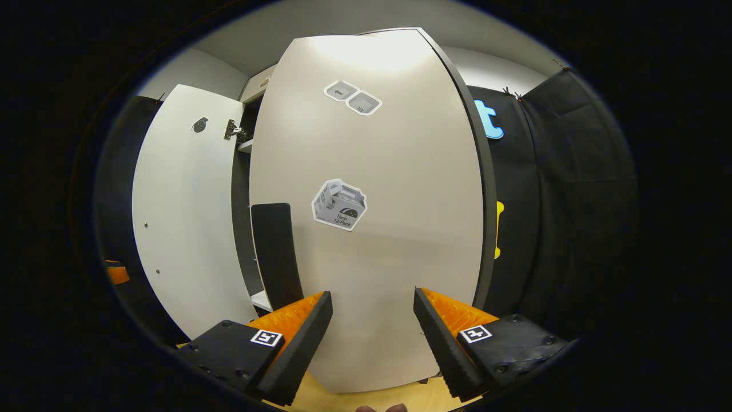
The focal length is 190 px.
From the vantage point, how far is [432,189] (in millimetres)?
178

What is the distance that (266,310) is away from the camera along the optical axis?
1.258 ft

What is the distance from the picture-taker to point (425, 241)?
18.0cm

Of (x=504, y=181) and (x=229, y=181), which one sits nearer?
(x=229, y=181)

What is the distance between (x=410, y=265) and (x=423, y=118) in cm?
18.3

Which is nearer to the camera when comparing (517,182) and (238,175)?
(238,175)

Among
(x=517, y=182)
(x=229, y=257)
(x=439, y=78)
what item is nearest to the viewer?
(x=439, y=78)

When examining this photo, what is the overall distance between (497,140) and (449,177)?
85.7 cm

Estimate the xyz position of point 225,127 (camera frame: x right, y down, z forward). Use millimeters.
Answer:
(-342, -225, 296)

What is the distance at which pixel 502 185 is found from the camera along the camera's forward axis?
69.9 centimetres

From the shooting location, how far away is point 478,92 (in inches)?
28.31

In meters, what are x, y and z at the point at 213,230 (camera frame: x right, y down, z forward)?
(-0.332, 0.049, 0.291)

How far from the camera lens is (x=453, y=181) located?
17.7 centimetres

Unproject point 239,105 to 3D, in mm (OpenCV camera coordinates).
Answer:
(-340, -316, 318)

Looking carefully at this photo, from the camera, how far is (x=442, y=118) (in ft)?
0.574

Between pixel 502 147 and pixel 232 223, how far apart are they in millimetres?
1131

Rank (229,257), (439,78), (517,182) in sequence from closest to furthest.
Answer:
(439,78) → (229,257) → (517,182)

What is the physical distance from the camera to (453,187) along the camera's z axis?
0.177m

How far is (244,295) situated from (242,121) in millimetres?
511

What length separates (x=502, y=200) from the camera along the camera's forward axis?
70.1 centimetres

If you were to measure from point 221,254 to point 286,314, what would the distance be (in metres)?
0.341

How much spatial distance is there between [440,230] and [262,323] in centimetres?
18.2

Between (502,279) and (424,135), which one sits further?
(502,279)
